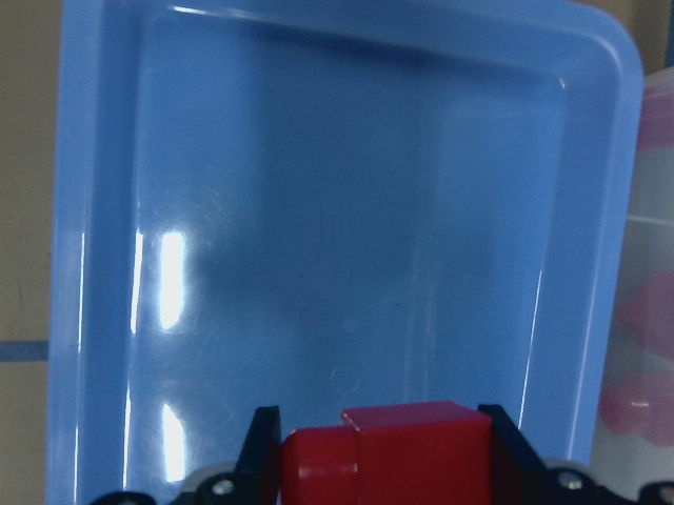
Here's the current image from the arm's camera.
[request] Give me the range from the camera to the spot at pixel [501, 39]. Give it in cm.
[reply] 22.9 cm
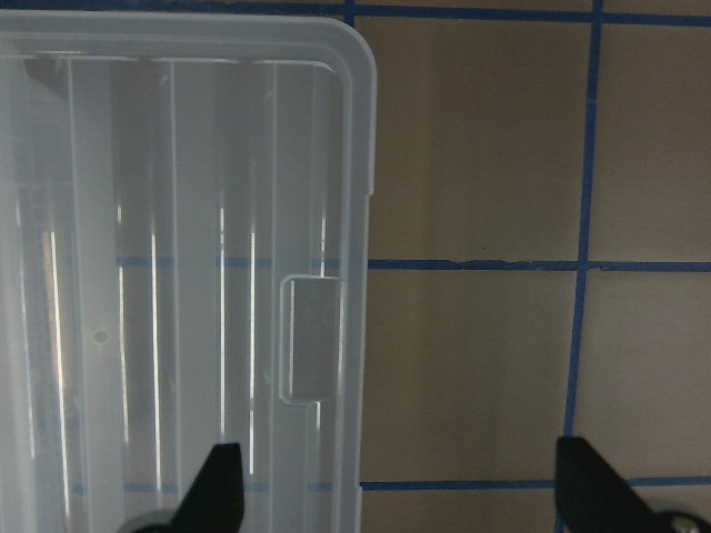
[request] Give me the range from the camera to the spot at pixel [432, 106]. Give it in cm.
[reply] 49.3 cm
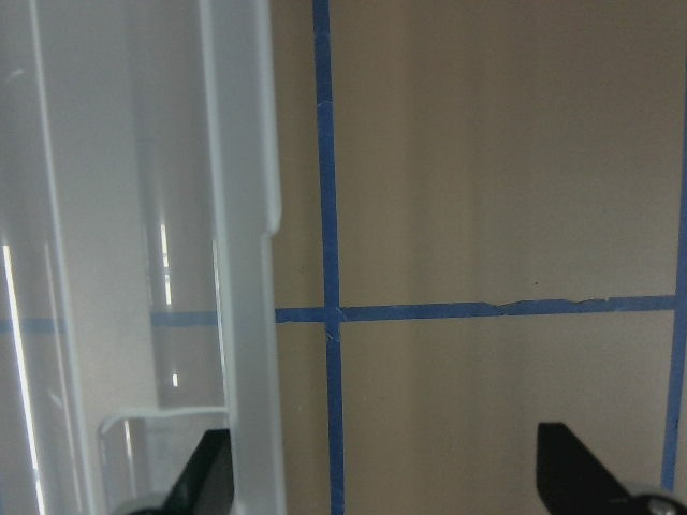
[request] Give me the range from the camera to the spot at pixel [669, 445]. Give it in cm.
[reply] 35.4 cm
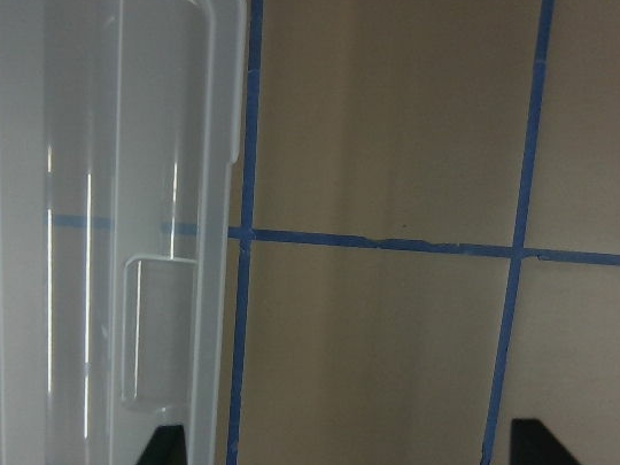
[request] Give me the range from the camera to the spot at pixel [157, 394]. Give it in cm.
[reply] 46.1 cm
